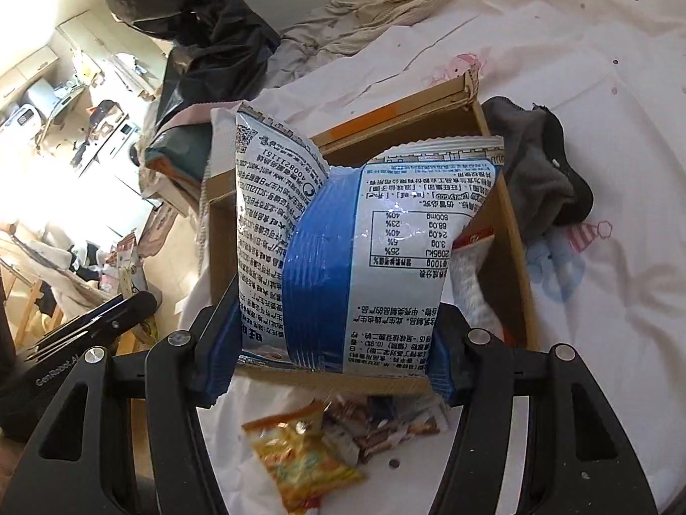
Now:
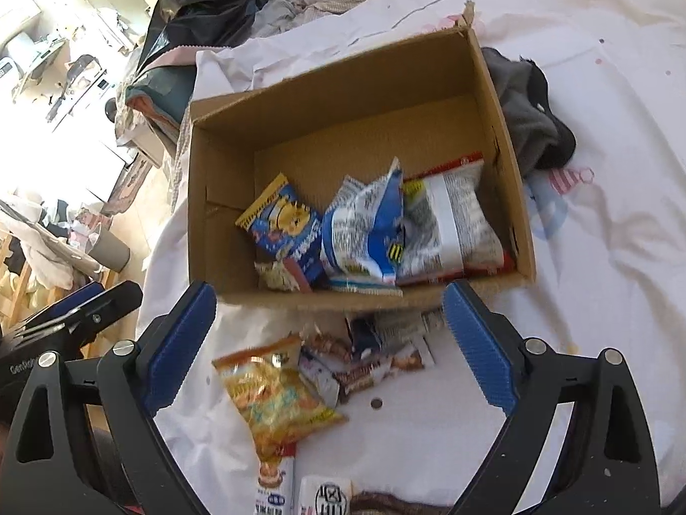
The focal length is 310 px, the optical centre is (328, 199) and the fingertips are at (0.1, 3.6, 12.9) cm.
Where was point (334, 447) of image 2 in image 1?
[355, 501]
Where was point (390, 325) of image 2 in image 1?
[406, 395]
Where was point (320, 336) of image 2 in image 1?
[342, 404]
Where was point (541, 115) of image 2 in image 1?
[556, 171]
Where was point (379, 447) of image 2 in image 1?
[398, 500]
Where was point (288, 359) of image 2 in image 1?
[311, 425]
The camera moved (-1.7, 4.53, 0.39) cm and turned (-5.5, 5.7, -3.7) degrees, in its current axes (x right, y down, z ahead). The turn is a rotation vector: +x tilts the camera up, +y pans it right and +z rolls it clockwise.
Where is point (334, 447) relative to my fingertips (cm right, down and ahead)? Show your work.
Match in image 1: (355, 501)
Lens distortion: too large to triangulate
Depth ≈ 20.1 cm
Right of the camera ≈ 0.5 cm
Down from the camera ≈ 21.2 cm
From the fingertips = (right, down, depth) − fingertips = (0.5, 21.2, 20.1) − (0.1, 3.6, 12.9) = (0.4, 17.6, 7.2) cm
Between the fingers? no
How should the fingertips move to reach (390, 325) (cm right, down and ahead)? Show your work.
Match in image 1: (406, 395)
Lens distortion: too large to triangulate
Depth ≈ 24.3 cm
Right of the camera ≈ 5.2 cm
Down from the camera ≈ 10.6 cm
From the fingertips = (right, down, depth) − fingertips = (5.2, 10.6, 24.3) − (0.1, 3.6, 12.9) = (5.1, 7.0, 11.4) cm
Between the fingers? no
